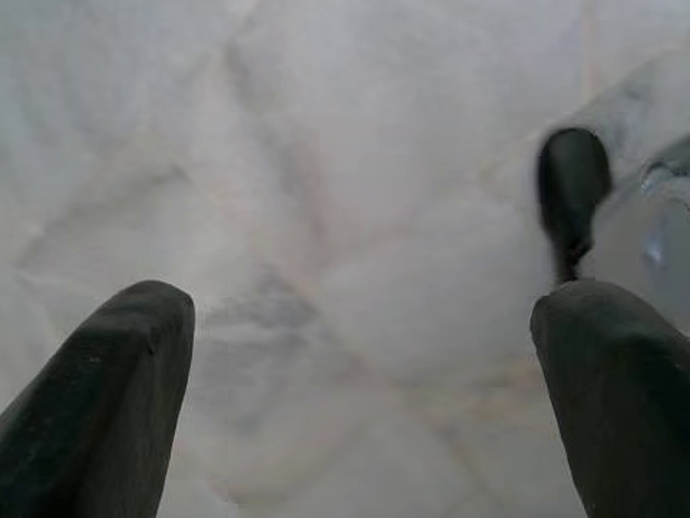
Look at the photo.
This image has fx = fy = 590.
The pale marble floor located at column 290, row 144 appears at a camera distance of 23.5 in.
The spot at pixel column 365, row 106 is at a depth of 23.0 in.
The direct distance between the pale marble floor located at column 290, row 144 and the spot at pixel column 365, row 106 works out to 3.3 in.
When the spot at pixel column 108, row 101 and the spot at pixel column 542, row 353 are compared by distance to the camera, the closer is the spot at pixel column 542, row 353.
